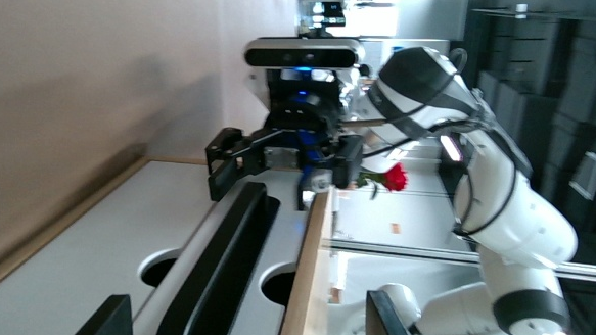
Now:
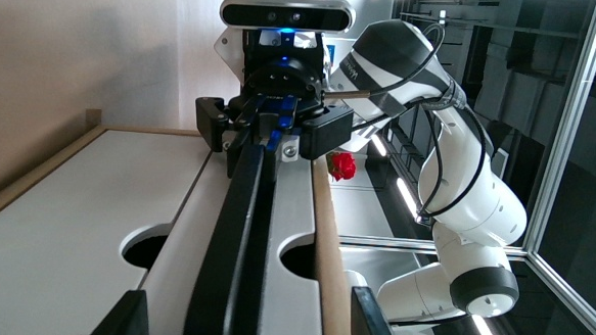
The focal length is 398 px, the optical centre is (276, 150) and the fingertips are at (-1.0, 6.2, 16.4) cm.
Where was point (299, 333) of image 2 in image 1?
out of view
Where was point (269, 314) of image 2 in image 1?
[237, 331]
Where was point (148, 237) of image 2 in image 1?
[165, 259]
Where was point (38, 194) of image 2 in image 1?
[88, 220]
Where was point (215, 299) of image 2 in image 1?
[181, 316]
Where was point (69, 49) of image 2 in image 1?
[115, 96]
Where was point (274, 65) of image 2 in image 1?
[291, 101]
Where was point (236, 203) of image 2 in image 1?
[222, 238]
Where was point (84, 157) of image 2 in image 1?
[128, 187]
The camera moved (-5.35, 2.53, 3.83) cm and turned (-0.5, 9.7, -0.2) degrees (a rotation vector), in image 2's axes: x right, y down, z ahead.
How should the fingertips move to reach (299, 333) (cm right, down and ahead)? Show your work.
Same point in image 1: out of view, so can't triangulate
Depth by eye ≈ 15.9 cm
Right of the camera = (x - centre x) · depth / focal length = (299 - 276) · 15.9 / 398 = 0.9 cm
Down from the camera = (y - centre y) · depth / focal length = (333 - 150) · 15.9 / 398 = 7.3 cm
Offset = (right, down, depth) - fingertips = (0.9, 7.3, 15.9) - (-1.0, 6.2, 16.4) = (1.9, 1.1, -0.5) cm
Is that point where the fingertips would close? maybe
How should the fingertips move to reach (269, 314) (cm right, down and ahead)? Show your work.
Same point in image 1: (237, 331)
Lens distortion: small
With the camera's turn undone = (237, 331) rotated by (0.5, -9.7, 0.2) degrees = (167, 332)
Disparity in x = 167 - 269 = -102 px
Pixels from centre = 167 - 276 = -109 px
Depth = (focal length · move right - pixels from centre · move ahead) / disparity = (398 · (-5.35) - (-109) · 3.83) / (-102) = (-2129.3 - (-417.47)) / (-102) = -1711.83 / (-102) = 16.8 cm
Right of the camera = (x - centre x) · depth / focal length = (269 - 276) · 16.8 / 398 = -0.3 cm
Down from the camera = (y - centre y) · depth / focal length = (314 - 150) · 16.8 / 398 = 6.9 cm
Offset = (right, down, depth) - fingertips = (-0.3, 6.9, 16.8) - (-1.0, 6.2, 16.4) = (0.7, 0.7, 0.4) cm
Is that point where the fingertips would close? yes
